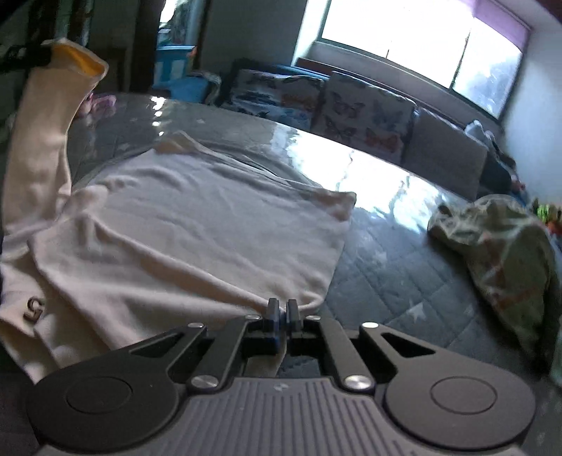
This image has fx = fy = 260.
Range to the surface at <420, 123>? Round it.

1.5 meters

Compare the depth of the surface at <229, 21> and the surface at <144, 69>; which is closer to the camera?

the surface at <229, 21>

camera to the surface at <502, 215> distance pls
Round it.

0.3 meters

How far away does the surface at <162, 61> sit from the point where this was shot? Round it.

2.5 meters

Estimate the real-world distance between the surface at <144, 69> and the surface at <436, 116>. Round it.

2.8 meters

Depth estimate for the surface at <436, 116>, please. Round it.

1.4 meters

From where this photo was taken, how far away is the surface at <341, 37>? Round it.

2.0 meters

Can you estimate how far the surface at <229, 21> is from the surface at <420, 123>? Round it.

1.7 meters

